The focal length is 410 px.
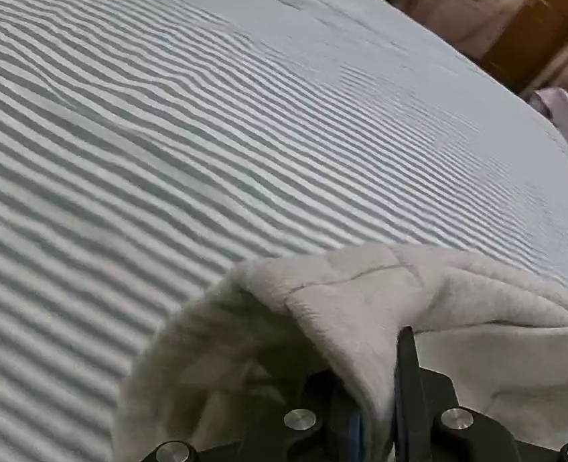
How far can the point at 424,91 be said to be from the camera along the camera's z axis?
791mm

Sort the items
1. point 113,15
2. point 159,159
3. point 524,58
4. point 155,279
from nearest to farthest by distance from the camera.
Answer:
point 155,279
point 159,159
point 113,15
point 524,58

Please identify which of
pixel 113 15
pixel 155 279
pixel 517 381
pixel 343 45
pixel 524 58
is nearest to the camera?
pixel 517 381

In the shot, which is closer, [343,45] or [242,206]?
[242,206]

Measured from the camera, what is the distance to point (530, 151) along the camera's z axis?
938mm

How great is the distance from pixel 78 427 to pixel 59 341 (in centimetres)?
5.4

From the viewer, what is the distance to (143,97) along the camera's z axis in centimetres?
39.0

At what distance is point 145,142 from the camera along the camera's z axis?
355mm

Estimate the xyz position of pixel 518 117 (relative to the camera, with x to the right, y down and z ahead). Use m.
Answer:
(0.724, -0.365, 1.113)

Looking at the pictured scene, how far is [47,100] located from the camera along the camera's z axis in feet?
1.074

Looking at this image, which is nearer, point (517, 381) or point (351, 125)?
point (517, 381)

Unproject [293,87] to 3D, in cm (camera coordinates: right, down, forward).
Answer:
(0.7, -19.2, 53.3)

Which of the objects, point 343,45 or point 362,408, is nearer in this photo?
point 362,408

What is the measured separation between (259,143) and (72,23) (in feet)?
0.939

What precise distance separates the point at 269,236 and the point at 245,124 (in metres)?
0.147

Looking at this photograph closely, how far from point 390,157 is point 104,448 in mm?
476

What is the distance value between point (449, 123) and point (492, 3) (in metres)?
2.863

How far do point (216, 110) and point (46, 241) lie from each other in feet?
0.774

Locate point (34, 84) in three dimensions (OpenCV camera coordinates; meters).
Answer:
(-0.251, -0.136, 0.330)

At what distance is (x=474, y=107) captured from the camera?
90.8 centimetres

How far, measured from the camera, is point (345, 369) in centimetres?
8.8

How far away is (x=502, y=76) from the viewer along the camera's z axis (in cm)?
317.4

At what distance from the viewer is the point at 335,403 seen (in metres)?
0.083
